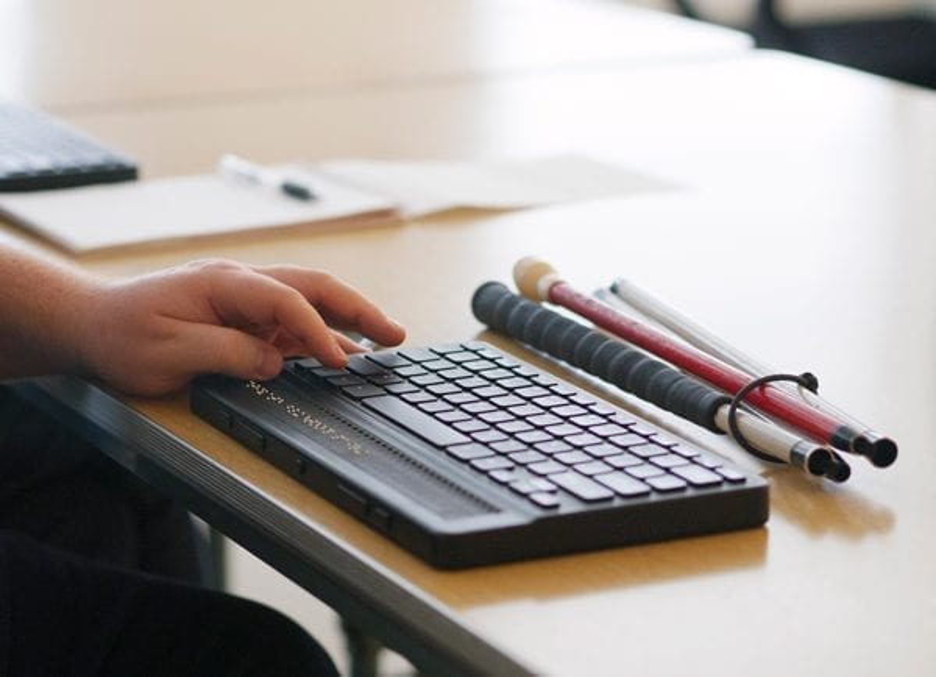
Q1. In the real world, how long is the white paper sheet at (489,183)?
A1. 0.28 meters.

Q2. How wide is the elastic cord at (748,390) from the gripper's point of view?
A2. 0.06 meters.

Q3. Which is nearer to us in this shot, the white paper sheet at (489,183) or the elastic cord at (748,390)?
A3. The elastic cord.

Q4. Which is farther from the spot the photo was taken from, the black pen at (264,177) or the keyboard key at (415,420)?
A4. The black pen.

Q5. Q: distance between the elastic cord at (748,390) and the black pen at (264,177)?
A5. 0.75 meters.

